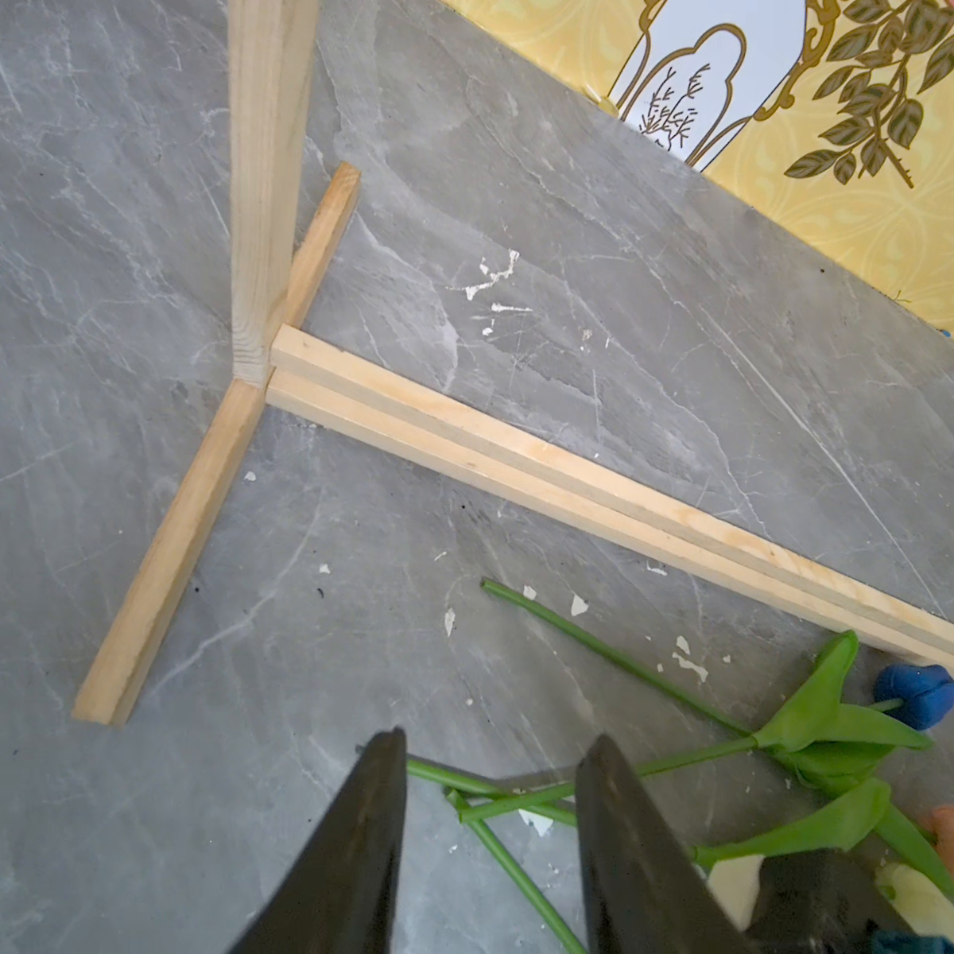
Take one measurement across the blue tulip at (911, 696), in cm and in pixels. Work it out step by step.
Actual span ≈ 3.5 cm
Edges: (899, 719), (930, 665)
Span in the image = √((930 − 899)² + (719 − 665)²) = 62 px
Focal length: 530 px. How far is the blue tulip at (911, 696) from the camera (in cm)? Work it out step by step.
Depth = focal length × actual span ÷ span in the image = 530 × 3.5 ÷ 62 = 29.9 cm
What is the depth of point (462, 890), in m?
0.20
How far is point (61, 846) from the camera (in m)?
0.17
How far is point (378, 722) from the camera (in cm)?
21.4
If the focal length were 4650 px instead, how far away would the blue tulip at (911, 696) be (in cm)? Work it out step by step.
Depth = focal length × actual span ÷ span in the image = 4650 × 3.5 ÷ 62 = 262.5 cm
